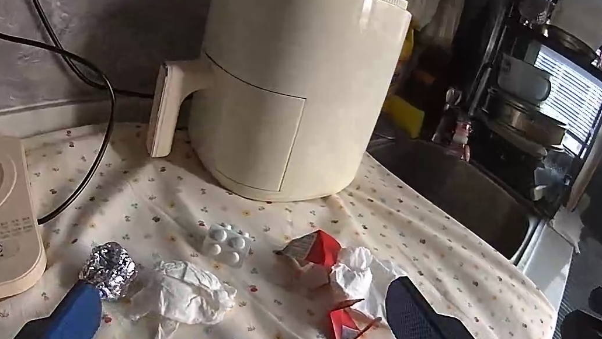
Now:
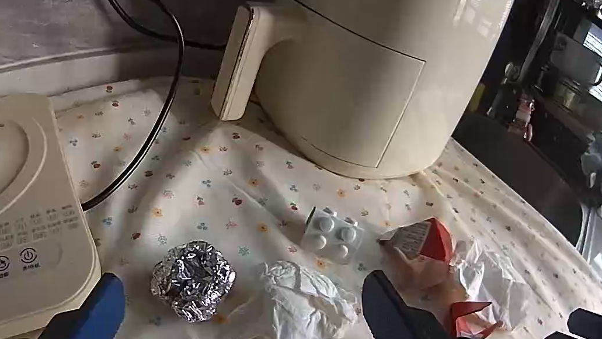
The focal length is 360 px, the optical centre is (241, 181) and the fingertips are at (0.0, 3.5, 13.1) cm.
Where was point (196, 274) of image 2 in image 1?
[107, 264]
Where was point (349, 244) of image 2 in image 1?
[239, 250]
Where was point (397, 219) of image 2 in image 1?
[297, 234]
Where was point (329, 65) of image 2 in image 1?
[230, 109]
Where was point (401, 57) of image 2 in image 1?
[287, 99]
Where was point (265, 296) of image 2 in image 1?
[157, 282]
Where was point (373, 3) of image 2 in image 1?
[261, 56]
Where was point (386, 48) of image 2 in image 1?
[273, 93]
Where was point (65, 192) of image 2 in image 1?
[26, 207]
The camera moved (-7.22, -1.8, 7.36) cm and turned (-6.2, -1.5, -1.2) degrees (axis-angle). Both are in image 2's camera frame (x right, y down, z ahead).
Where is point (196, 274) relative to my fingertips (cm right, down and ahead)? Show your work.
In image 1: (107, 264)
Lens distortion: too large to triangulate
Depth by eye: about 18.9 cm
Right of the camera = (x - centre x) * depth / focal length = (196 - 241) * 18.9 / 360 = -2.4 cm
Down from the camera = (y - centre y) * depth / focal length = (274 - 181) * 18.9 / 360 = 4.9 cm
From the fingertips = (right, down, depth) - fingertips = (-2.4, 4.9, 18.9) - (0.0, 3.5, 13.1) = (-2.4, 1.4, 5.8) cm
Would closing now pinch that exact spot? no
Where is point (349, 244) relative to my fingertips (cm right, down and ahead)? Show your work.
In image 1: (239, 250)
Lens distortion: small
Corrected for the turn = (239, 250) rotated by (6.2, 1.5, 1.2) degrees = (247, 210)
Shift in x = 247 - 349 = -102 px
Pixels from centre = 247 - 241 = 6 px
Depth = (focal length * move right - pixels from centre * move ahead) / shift = (360 * (-7.22) - 6 * 7.36) / (-102) = (-2599.2 - 44.16) / (-102) = -2643.36 / (-102) = 25.9 cm
Right of the camera: about 8.1 cm
Down from the camera: about 4.7 cm
From the fingertips = (right, down, depth) - fingertips = (8.1, 4.7, 25.9) - (0.0, 3.5, 13.1) = (8.1, 1.2, 12.8) cm
Would closing now pinch that exact spot? no
